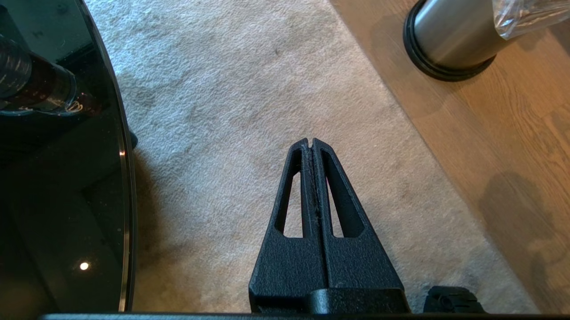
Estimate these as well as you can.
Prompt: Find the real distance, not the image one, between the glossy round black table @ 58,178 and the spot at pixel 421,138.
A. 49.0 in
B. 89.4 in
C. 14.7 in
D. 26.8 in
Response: D. 26.8 in

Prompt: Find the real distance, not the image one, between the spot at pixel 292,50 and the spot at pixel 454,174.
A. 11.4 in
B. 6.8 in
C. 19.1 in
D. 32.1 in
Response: C. 19.1 in

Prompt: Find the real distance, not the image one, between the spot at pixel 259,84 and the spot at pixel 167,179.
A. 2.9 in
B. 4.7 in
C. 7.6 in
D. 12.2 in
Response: D. 12.2 in

